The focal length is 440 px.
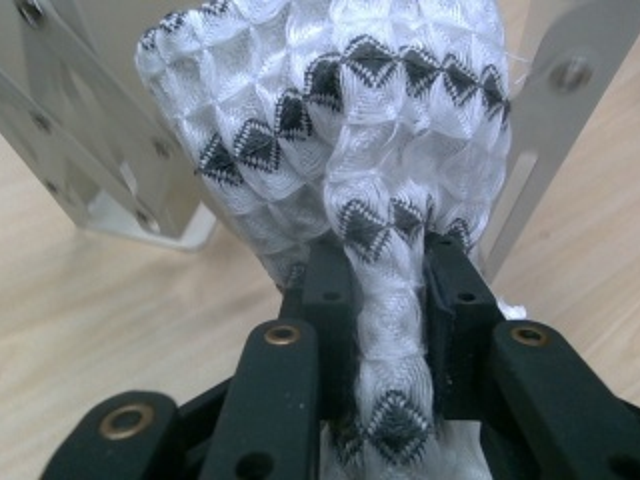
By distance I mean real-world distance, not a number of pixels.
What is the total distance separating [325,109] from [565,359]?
0.06 meters

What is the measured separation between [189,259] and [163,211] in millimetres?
45

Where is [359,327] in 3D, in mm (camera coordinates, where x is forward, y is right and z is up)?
(83, 8, -17)

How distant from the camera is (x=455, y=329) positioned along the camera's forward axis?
0.247ft

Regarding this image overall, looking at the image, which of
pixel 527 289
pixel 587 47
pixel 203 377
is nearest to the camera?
pixel 587 47

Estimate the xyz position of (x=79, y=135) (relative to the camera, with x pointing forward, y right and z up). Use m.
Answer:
(0.198, -0.107, 0.047)

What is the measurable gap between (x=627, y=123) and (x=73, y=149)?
15.09 inches

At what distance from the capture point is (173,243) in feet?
0.89

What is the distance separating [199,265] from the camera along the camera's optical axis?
0.860ft

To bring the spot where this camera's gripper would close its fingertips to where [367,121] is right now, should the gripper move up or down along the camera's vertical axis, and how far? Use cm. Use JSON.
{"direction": "up", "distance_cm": 3.0}

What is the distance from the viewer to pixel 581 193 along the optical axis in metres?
0.29

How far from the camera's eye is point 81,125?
19.1 centimetres

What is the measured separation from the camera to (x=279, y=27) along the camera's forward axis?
89 mm

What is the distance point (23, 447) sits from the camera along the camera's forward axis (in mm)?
206

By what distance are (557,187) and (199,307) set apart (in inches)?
9.79

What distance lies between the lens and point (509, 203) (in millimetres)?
167

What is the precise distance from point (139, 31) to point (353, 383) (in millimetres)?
146

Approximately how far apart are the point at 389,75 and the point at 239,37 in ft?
0.11

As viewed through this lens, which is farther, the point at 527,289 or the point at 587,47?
the point at 527,289

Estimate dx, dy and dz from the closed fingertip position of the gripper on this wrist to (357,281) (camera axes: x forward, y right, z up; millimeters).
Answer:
(-26, -8, -1)

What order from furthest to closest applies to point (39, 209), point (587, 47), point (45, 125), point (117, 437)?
point (39, 209) → point (45, 125) → point (587, 47) → point (117, 437)

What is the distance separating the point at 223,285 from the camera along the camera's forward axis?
254mm

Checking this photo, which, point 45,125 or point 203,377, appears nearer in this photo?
point 45,125

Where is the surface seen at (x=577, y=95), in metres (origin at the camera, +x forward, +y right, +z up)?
(0.122, 0.075, 0.042)

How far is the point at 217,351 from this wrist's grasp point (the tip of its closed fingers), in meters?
0.15

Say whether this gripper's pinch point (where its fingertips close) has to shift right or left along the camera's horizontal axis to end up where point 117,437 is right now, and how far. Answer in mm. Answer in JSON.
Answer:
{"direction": "left", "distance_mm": 40}

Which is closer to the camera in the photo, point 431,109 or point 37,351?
point 431,109
